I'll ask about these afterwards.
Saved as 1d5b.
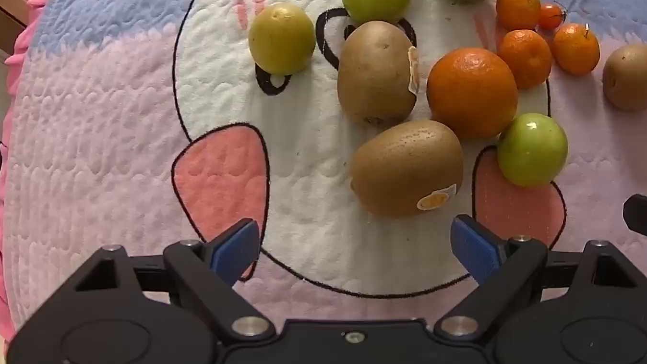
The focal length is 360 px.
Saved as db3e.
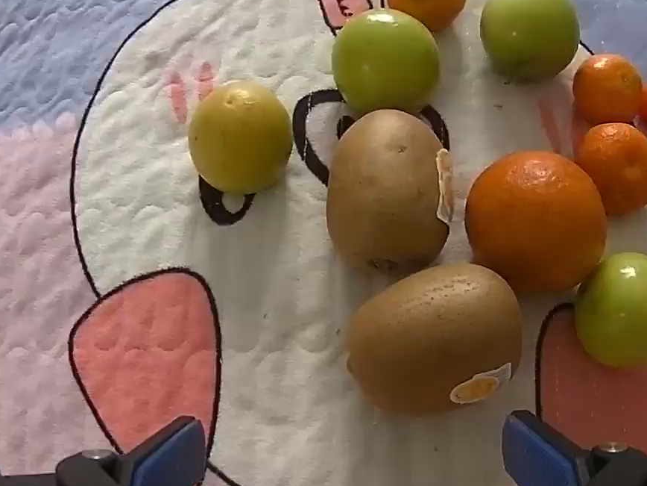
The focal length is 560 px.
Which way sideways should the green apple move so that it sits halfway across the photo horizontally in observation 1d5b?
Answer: left
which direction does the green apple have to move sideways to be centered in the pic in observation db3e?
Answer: left
